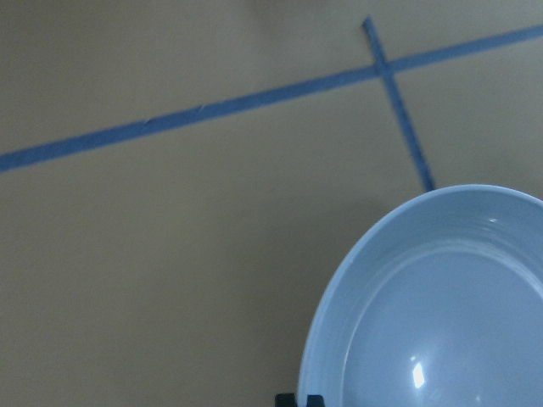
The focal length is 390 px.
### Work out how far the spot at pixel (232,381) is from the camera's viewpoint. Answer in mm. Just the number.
219

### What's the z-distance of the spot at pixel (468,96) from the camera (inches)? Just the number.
11.6

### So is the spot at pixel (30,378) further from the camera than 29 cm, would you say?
no

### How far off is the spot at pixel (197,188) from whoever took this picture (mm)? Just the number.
236

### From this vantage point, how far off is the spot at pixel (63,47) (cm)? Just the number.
23.6

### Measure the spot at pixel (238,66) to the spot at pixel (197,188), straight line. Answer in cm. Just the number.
8.7

